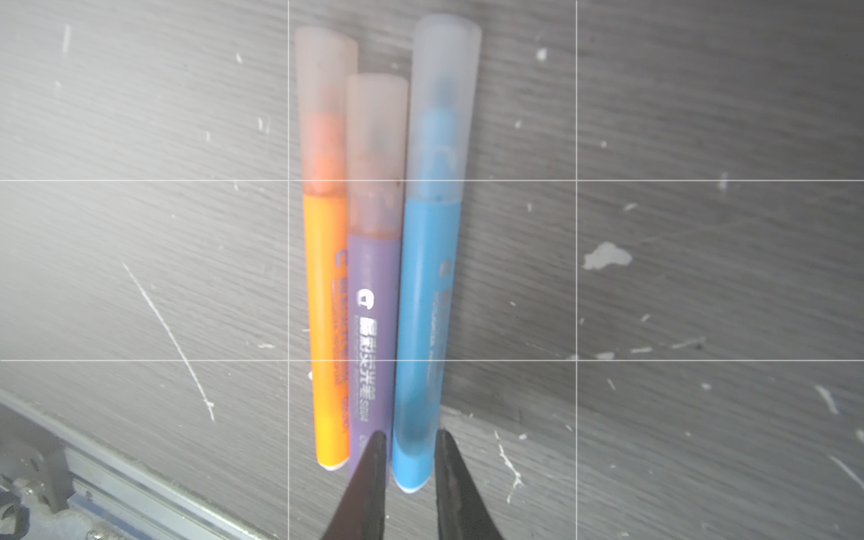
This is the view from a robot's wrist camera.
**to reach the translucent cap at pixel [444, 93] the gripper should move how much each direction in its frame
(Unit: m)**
0.008 to the right, 0.091 up, 0.017 forward

